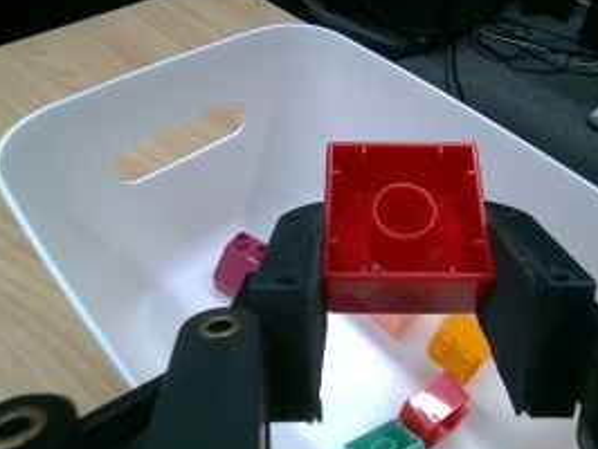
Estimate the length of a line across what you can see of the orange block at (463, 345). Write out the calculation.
True size: about 3.0 cm
Endpoints: (438, 327), (483, 360)
Size in the image = sqrt((483 - 438)^2 + (360 - 327)^2) = 56 px
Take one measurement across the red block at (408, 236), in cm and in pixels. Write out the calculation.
True size: about 3.7 cm
Endpoints: (408, 144), (408, 313)
Size in the image = 313 - 144 = 169 px
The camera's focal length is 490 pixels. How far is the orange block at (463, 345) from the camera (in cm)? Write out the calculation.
Depth = focal length * true size / size in the image = 490 * 3.0 / 56 = 26.2 cm
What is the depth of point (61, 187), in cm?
22.4
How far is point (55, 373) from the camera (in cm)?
27.8
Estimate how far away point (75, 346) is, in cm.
28.9
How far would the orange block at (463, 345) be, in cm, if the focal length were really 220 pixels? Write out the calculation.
Depth = focal length * true size / size in the image = 220 * 3.0 / 56 = 11.8 cm
